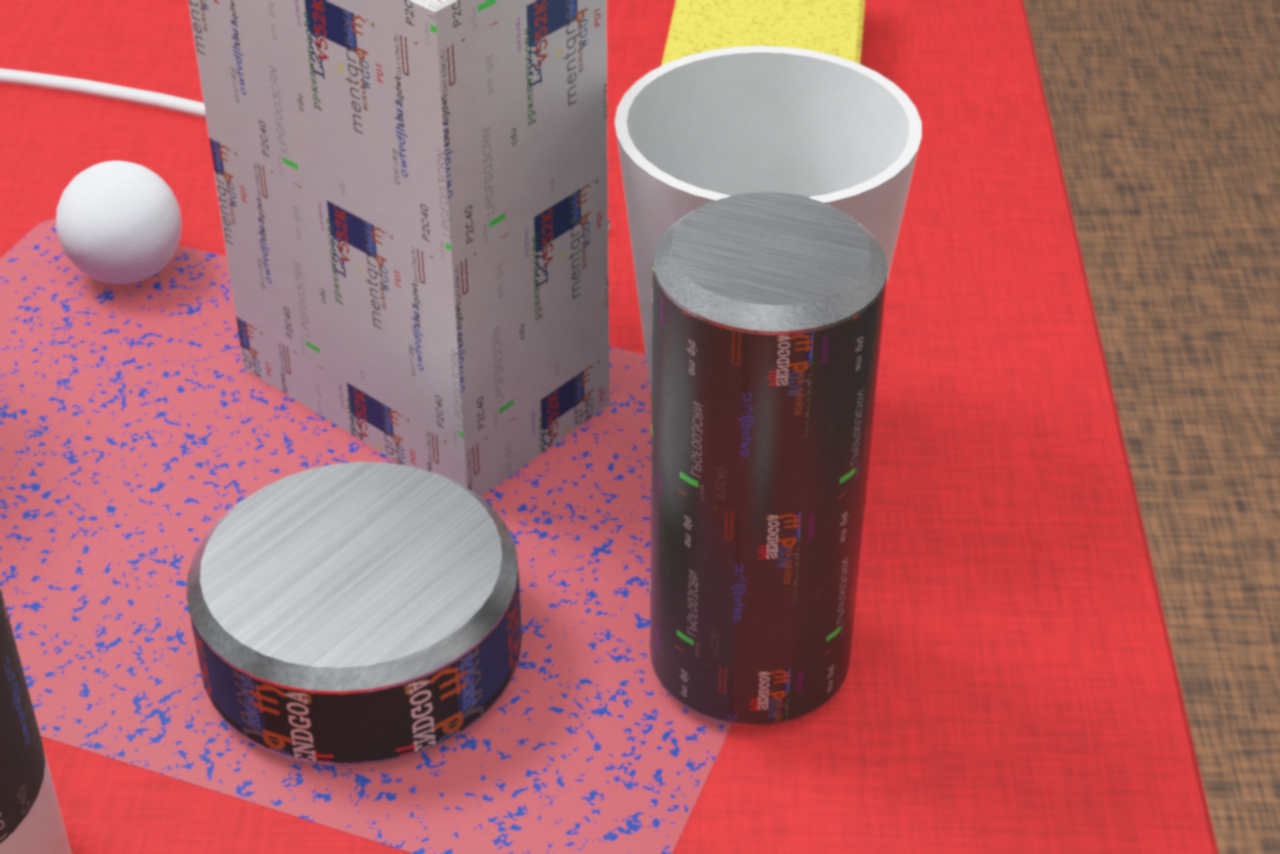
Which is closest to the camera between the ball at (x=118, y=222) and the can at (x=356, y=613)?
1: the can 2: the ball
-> 1
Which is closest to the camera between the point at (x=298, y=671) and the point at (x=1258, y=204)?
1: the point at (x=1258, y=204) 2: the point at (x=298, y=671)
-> 2
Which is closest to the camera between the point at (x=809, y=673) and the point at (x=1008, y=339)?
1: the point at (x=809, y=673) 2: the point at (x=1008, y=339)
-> 1
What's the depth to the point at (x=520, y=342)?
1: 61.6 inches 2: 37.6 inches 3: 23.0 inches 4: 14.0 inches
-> 3
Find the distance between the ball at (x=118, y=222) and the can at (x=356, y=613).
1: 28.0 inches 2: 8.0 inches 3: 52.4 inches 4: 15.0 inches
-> 2
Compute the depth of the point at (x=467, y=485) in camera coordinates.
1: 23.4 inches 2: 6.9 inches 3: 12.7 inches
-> 1
